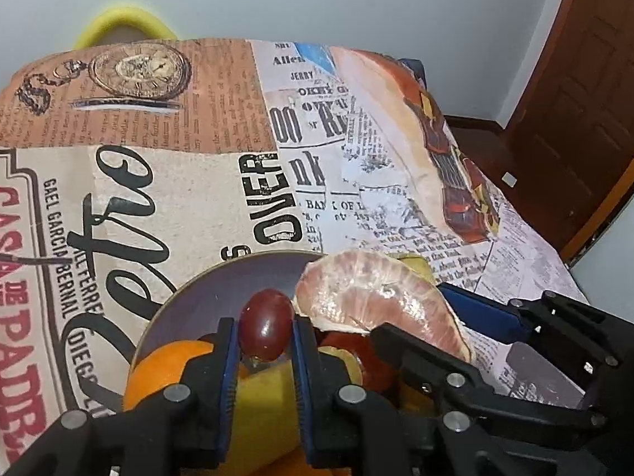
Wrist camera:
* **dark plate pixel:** x=191, y=295
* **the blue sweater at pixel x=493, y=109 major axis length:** not visible
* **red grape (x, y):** x=267, y=332
